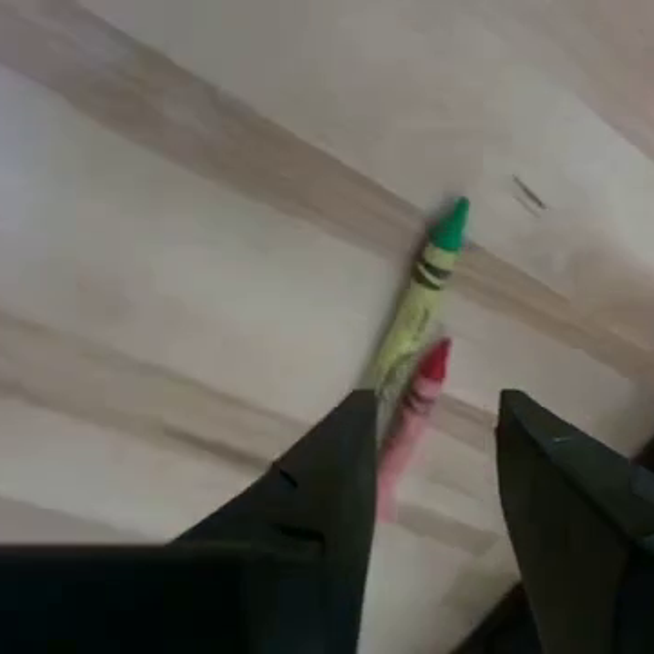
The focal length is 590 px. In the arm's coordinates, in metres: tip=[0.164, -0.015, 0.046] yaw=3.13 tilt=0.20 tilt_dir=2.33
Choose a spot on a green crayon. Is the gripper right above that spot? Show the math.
Green crayon: at (424, 302)
Spot straight below the gripper: (400, 288)
Offset right in the picture ≈ 0.005 m
Offset up in the picture ≈ -0.002 m
Picture right, in the arm's axes = (cos(yaw), sin(yaw)) = (cos(3.13), sin(3.13)) = (-1.000, 0.012)
Picture up, in the arm's axes = (-sin(yaw), cos(yaw)) = (-0.012, -1.000)
Move = offset right × picture right + offset up × picture up = 0.005 × (-1.000, 0.012) + (-0.002) × (-0.012, -1.000) = (-0.005, 0.002) m
New position = tip + move = (0.164, -0.015) + (-0.005, 0.002) = (0.159, -0.013) m
Distance to move = √((-0.005)² + 0.002²) = 0.005 m
Lined up (within 0.02 m)? 0.005 < 0.02, so yes
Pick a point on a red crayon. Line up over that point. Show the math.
Red crayon: at (413, 413)
Spot straight below the gripper: (400, 288)
Offset right in the picture ≈ 0.003 m
Offset up in the picture ≈ -0.040 m
Picture right, in the arm's axes = (cos(yaw), sin(yaw)) = (cos(3.13), sin(3.13)) = (-1.000, 0.012)
Picture up, in the arm's axes = (-sin(yaw), cos(yaw)) = (-0.012, -1.000)
Move = offset right × picture right + offset up × picture up = 0.003 × (-1.000, 0.012) + (-0.040) × (-0.012, -1.000) = (-0.003, 0.040) m
New position = tip + move = (0.164, -0.015) + (-0.003, 0.040) = (0.161, 0.025) m
Distance to move = √((-0.003)² + 0.040²) = 0.040 m
Lined up already (within 0.02 m)? 0.040 ≥ 0.02, so no
